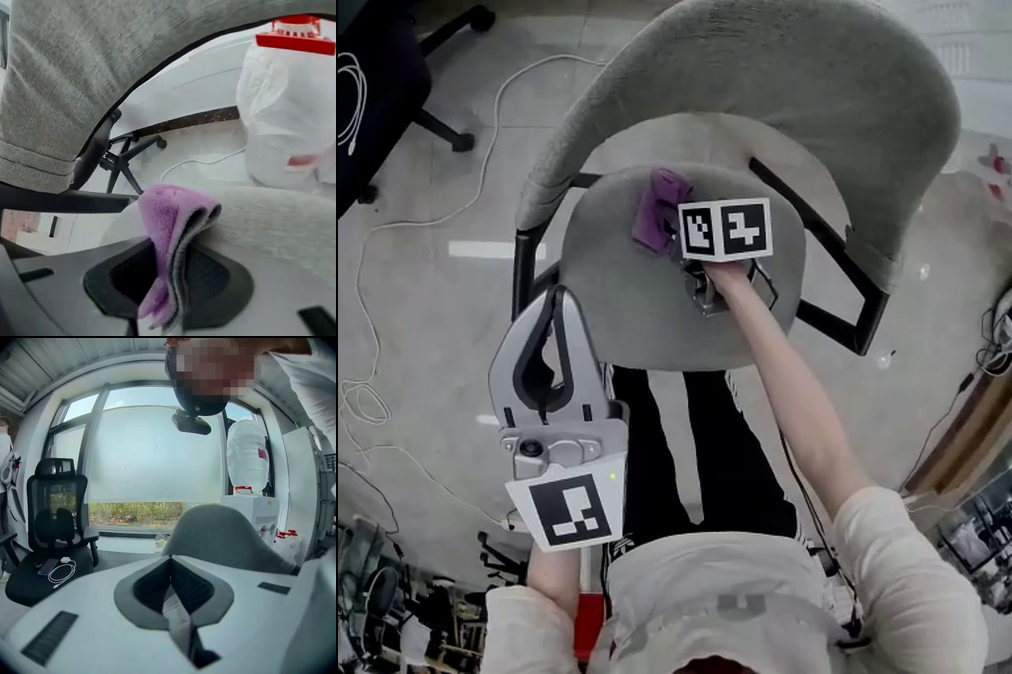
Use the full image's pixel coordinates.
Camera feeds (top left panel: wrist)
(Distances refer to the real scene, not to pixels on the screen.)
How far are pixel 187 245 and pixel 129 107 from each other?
937 millimetres

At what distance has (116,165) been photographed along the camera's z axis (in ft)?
2.809

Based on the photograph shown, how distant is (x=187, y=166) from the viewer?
720 millimetres

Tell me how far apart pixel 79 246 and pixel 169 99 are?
5.463 ft

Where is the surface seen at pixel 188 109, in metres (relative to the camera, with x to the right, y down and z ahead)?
(0.120, -0.350, 0.709)

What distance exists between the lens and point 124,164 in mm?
873

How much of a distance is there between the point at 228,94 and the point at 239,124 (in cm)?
18.9

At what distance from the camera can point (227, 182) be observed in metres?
0.546

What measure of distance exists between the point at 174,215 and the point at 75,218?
1880mm

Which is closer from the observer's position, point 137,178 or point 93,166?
point 93,166

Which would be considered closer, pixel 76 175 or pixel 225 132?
pixel 76 175

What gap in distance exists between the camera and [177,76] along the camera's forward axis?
52.8 centimetres

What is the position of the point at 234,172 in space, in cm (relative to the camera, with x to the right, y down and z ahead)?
(31.3, 1.9, 54.4)

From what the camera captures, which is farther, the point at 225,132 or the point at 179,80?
the point at 225,132

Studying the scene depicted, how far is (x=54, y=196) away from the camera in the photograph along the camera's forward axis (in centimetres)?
14.7

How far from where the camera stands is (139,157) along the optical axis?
103.6cm

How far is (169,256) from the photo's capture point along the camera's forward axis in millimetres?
84

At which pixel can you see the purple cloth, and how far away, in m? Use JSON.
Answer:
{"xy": [174, 220], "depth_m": 0.090}
